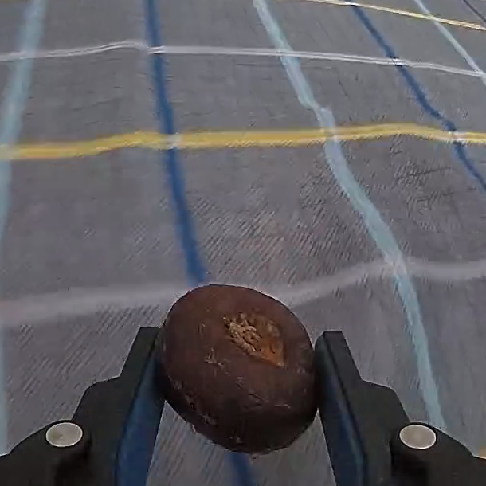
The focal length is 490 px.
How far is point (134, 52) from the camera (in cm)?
35.3
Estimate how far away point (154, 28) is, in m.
0.382
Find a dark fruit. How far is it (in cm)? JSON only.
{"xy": [234, 352], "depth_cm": 9.8}
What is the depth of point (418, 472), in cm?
6.7
